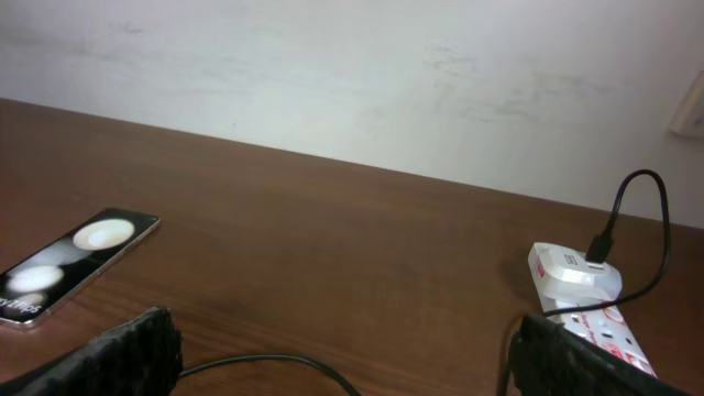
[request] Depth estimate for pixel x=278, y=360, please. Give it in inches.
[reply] It's 11.0 in away.
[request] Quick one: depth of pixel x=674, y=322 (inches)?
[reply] Its depth is about 14.4 in.
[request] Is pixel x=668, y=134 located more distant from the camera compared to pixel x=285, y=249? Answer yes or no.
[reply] Yes.
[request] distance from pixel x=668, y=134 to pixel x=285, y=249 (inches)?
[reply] It's about 22.5 in.
